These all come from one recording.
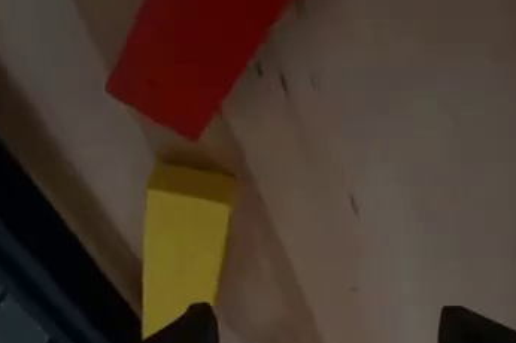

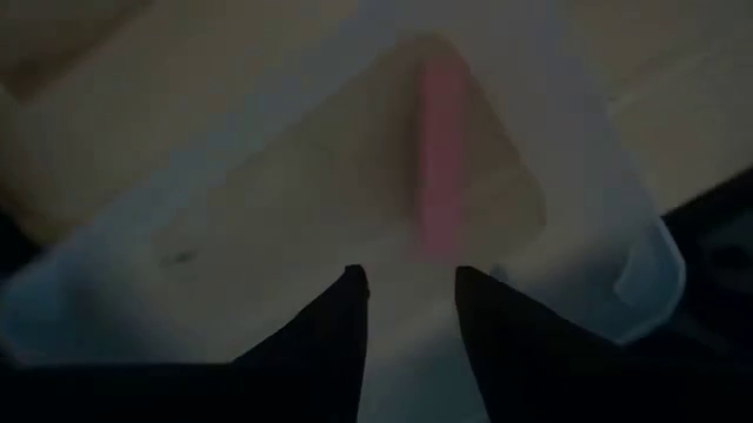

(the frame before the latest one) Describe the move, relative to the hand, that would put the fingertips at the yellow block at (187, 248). left: 1.7 in, up: 0.2 in, forward: 1.5 in
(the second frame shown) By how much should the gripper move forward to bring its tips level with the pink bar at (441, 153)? 3.1 in
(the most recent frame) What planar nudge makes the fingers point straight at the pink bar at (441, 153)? right: 0.7 in, up: 0.9 in
